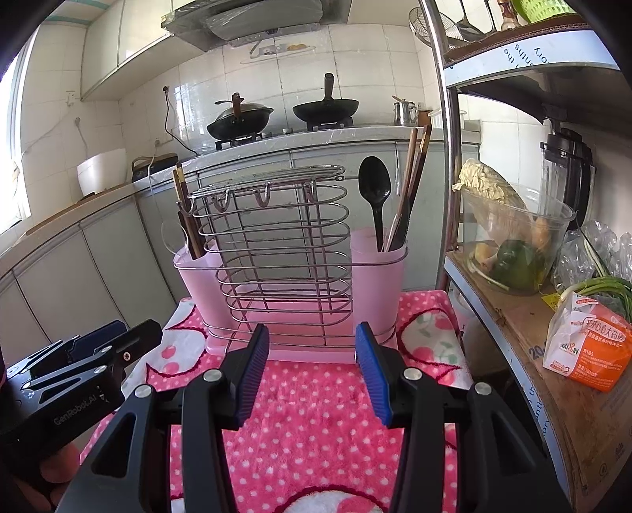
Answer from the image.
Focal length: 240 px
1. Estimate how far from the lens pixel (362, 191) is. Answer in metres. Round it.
0.25
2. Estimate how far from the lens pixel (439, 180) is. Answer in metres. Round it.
0.82
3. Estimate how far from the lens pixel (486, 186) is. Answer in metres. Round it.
0.31
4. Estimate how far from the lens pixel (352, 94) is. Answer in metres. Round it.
1.11
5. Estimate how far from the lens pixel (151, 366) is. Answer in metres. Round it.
0.32
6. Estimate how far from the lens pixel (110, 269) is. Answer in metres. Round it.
0.73
